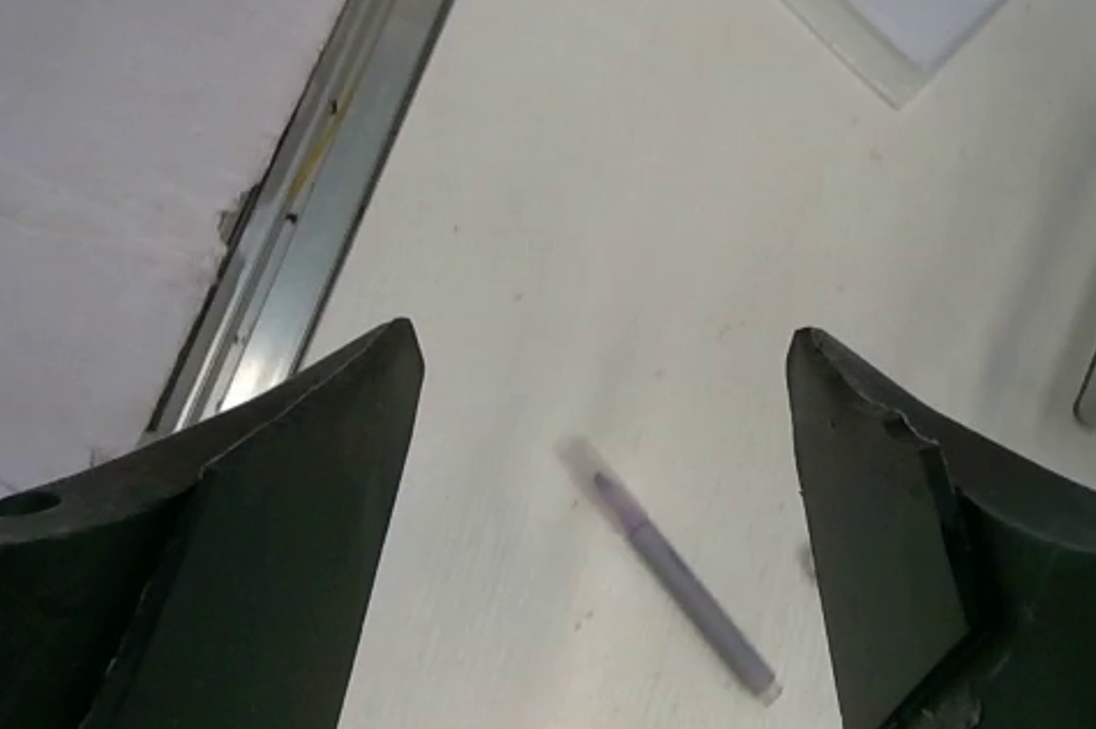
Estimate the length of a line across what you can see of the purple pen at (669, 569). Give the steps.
True span ≈ 12.7 cm
Endpoints: (563, 439), (774, 699)
Span in the image = √((774 - 563)² + (699 - 439)²) = 335 px
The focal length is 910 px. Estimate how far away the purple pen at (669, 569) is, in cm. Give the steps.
Depth = focal length × true span / span in the image = 910 × 12.7 / 335 = 34.5 cm
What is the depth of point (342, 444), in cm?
11.4
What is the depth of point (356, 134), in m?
0.386
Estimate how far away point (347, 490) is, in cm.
11.6
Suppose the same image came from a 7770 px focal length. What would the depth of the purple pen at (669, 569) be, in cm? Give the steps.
Depth = focal length × true span / span in the image = 7770 × 12.7 / 335 = 294.6 cm
